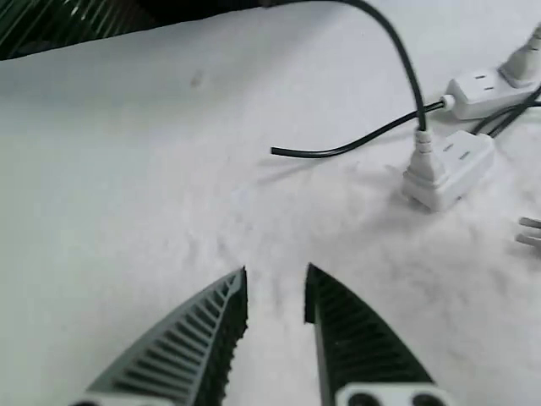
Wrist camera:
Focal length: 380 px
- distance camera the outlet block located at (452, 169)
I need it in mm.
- 219mm
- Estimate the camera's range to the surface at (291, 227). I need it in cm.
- 25.2cm
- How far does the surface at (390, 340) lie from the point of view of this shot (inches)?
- 3.6in
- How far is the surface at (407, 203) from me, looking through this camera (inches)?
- 9.5in
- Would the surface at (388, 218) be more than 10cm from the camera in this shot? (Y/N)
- Y
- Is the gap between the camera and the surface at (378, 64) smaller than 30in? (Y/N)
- Y
